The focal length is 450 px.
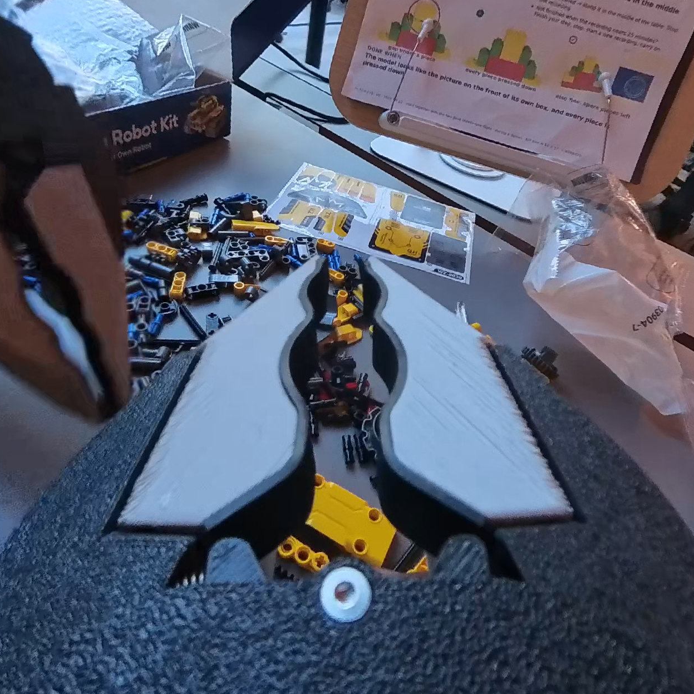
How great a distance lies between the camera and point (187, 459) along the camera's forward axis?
7.4 centimetres

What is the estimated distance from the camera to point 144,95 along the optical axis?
0.396 meters

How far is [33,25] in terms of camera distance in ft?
1.224

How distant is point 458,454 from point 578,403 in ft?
0.896

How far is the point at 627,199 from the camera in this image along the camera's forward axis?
0.307 m

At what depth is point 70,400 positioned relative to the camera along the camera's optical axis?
0.556 ft

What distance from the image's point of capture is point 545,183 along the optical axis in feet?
1.276

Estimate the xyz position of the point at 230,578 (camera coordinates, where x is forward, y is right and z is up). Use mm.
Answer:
(59, -15, -29)

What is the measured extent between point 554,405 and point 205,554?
0.063m

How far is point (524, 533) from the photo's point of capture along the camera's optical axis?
0.213 feet

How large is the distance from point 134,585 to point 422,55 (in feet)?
1.528

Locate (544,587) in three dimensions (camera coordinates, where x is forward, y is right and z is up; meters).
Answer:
(0.059, 0.025, -0.030)

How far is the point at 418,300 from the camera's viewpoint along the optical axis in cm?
11.2

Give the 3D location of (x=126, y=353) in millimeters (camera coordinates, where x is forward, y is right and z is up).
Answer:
(183, -89, -1)

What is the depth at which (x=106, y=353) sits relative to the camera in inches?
6.95
